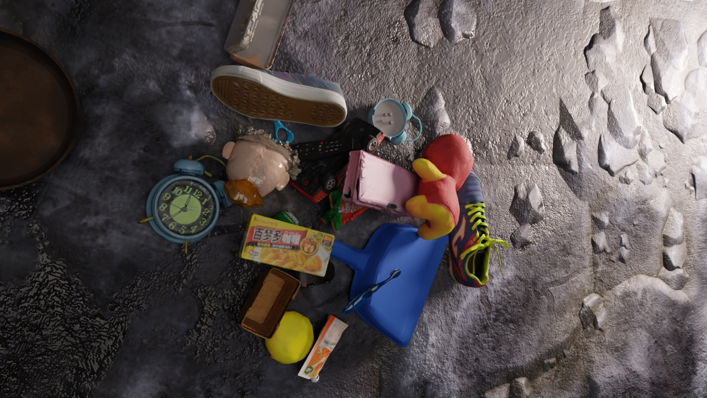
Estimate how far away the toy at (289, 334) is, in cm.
91.6
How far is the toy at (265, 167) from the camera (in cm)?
84.5
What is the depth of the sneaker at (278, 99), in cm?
87.8
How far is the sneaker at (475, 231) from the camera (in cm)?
105.1
